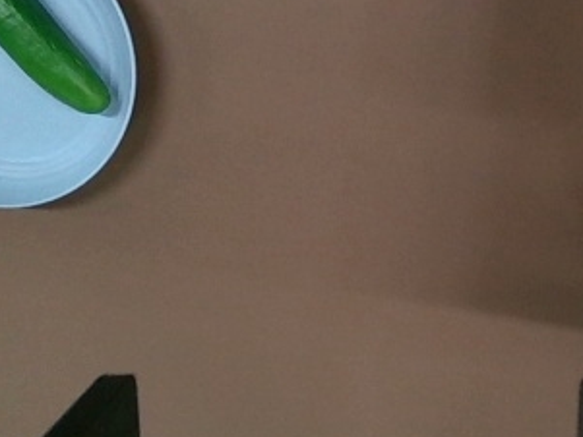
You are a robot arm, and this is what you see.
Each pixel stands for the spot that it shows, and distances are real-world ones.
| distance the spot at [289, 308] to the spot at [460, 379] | 0.156 meters |
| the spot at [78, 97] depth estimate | 0.586 meters |
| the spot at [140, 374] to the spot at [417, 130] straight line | 0.322 meters |
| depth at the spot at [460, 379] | 0.637 meters |
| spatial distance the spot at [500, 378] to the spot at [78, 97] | 0.406 meters |
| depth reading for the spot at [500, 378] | 0.629 meters |
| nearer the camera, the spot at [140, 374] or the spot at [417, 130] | the spot at [417, 130] |
